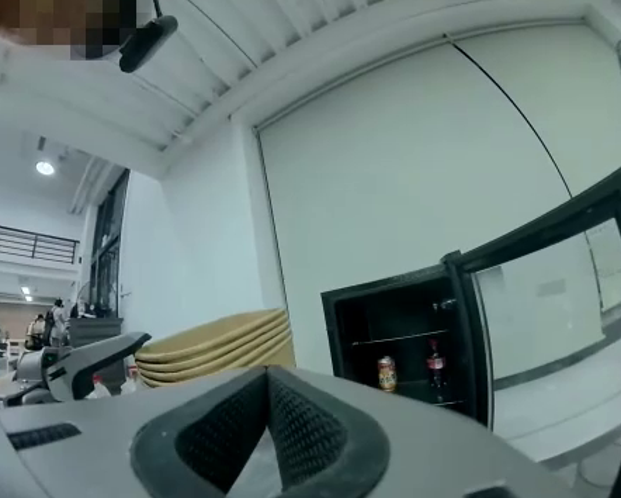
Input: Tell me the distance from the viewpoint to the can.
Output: The can appears at a camera distance of 0.70 meters.
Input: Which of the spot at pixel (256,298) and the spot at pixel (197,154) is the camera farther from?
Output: Comparing the spot at pixel (197,154) and the spot at pixel (256,298), the more distant object is the spot at pixel (197,154).
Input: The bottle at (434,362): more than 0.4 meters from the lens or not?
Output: yes
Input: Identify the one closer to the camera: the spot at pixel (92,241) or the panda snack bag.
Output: I can't find the panda snack bag in this picture.
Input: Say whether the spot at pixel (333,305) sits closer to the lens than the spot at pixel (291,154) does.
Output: yes
